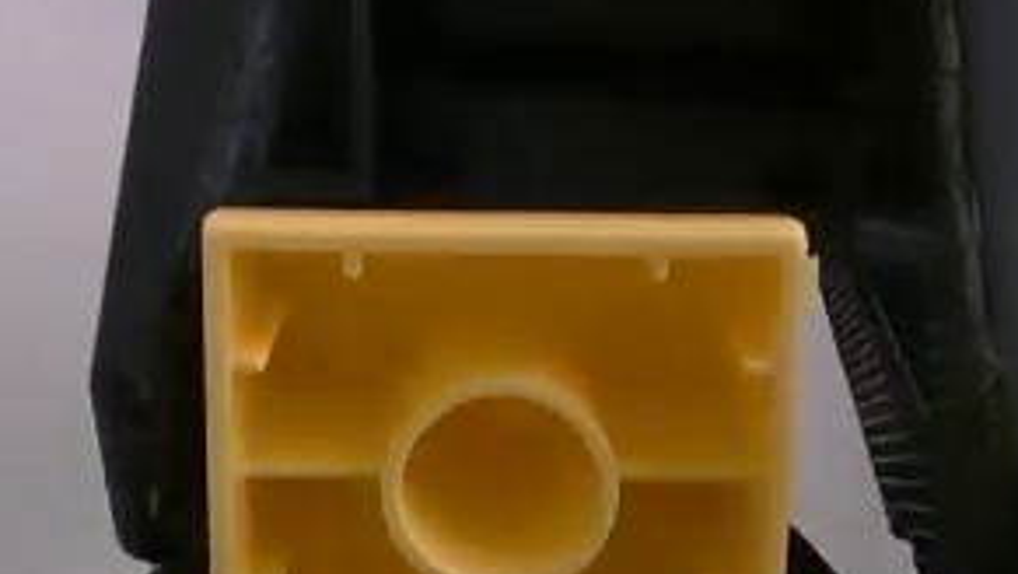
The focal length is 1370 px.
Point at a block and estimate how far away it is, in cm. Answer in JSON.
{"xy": [498, 432], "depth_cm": 8.0}
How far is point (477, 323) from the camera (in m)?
0.078
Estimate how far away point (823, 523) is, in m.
0.466
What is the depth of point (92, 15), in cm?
44.3
